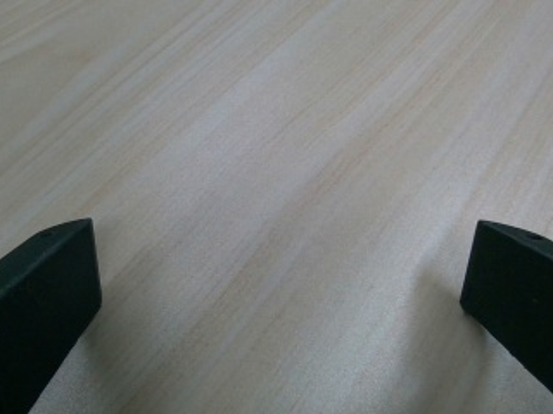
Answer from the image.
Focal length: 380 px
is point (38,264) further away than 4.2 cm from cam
yes
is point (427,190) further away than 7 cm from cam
yes
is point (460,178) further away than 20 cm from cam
no
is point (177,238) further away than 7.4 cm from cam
yes
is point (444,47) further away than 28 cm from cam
no
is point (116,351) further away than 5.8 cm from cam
yes
